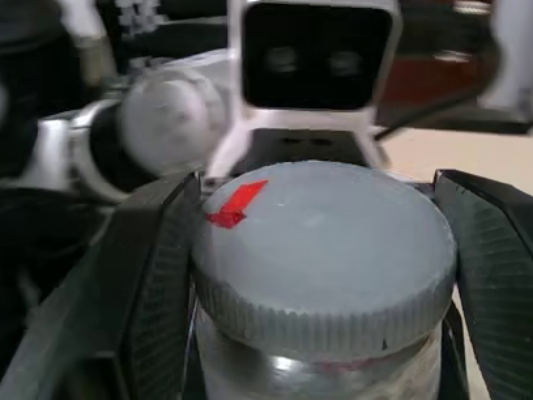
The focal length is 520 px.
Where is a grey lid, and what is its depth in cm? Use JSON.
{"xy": [333, 271], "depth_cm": 8.0}
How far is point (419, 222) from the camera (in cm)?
8.9
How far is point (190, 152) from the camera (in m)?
0.29
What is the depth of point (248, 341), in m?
0.08
